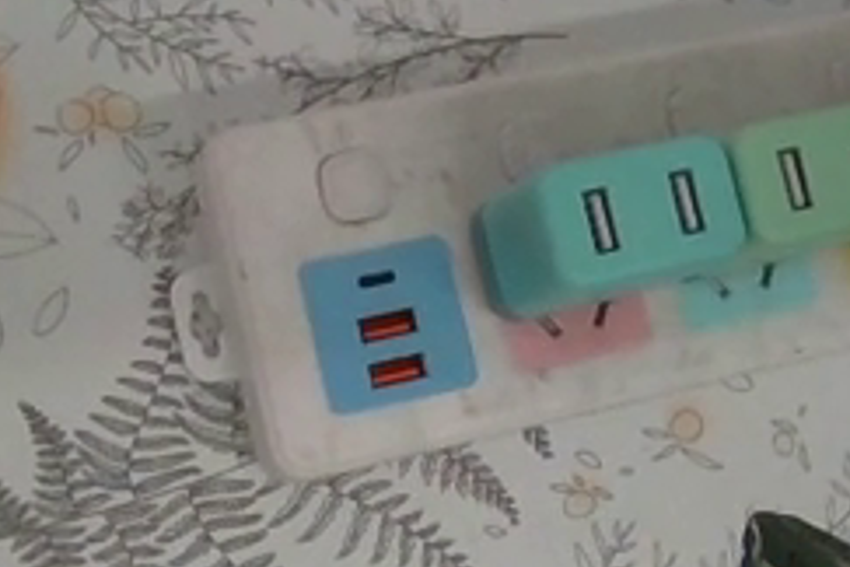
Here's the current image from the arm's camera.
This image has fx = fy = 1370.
Prompt: Starting at the middle of the photo, does the path to the teal plug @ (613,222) head towards or away from the left border?
Response: Away from

Prompt: If the white power strip is nudged a bit to the left in the camera view, does the horizontal gap between it and the teal plug shrink?
Response: No

